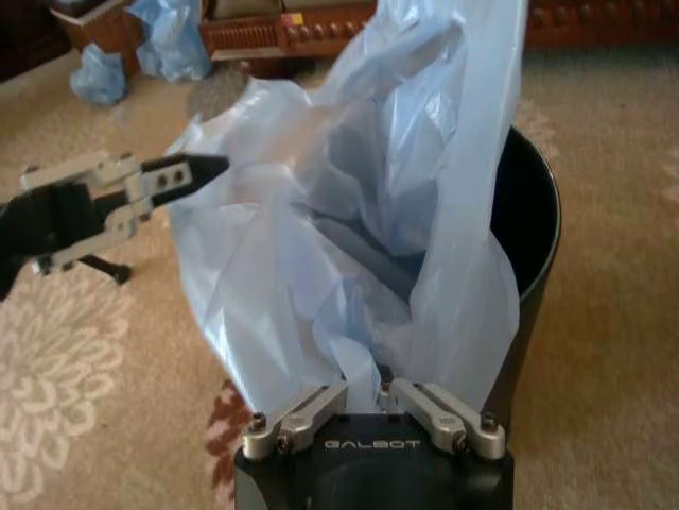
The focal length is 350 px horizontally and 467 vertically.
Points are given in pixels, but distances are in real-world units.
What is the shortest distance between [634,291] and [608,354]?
94 mm

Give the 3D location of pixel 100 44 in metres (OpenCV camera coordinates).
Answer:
(-0.842, -0.561, 1.185)

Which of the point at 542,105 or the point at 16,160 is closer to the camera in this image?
the point at 542,105

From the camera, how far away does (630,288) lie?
48.2 centimetres

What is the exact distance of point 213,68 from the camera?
1156 mm

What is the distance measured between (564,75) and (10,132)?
1.742 m

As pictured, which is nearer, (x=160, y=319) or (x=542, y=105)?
(x=160, y=319)

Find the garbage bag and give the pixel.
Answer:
[350, 223]

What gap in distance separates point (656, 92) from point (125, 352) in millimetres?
1064

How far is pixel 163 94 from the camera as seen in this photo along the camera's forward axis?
114.1 centimetres

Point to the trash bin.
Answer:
(528, 227)

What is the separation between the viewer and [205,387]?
1.748 feet

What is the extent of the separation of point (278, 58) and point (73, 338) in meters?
0.711

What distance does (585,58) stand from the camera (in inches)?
30.59

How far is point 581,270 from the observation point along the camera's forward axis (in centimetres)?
51.1

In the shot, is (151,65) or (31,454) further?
(151,65)

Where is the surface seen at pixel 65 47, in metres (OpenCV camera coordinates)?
(-1.291, -0.740, 1.589)

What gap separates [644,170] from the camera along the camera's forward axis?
1.917ft

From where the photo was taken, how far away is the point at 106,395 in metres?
0.557
